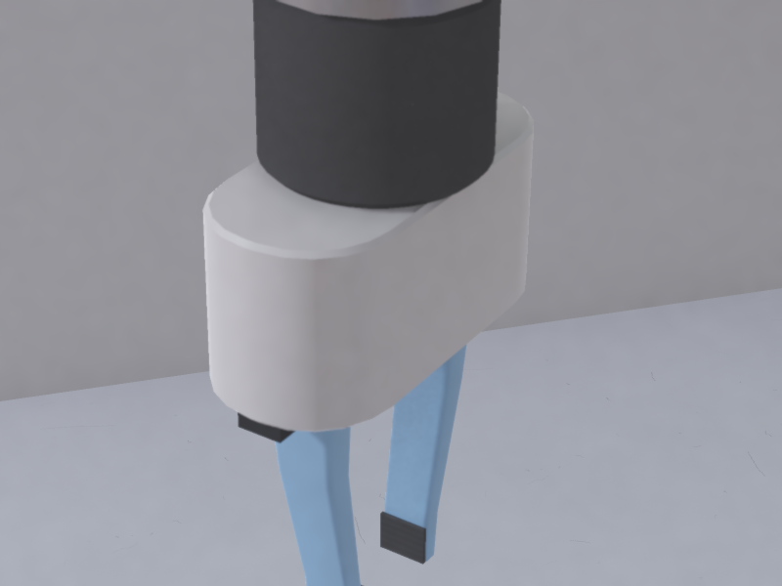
**the depth at the point at (45, 108)? A rough figure will do. Tell me briefly.**
Estimated at 107 centimeters.

**Between the point at (221, 230) and the point at (45, 108), what's the distance? A rough figure will do. Tell me briefly.**
That's roughly 54 centimeters.

**How far away from the viewer does the point at (307, 412) sit? A rough figure will do. Tell me briefly.**
Maybe 57 centimeters.

**Is the point at (386, 173) nearer than 100 centimeters to the camera or not? (Y/N)**
Y

**in the picture how much farther away the point at (231, 416) is than the point at (221, 230)
A rough figure will do. Tell me briefly.**
57 centimeters behind.

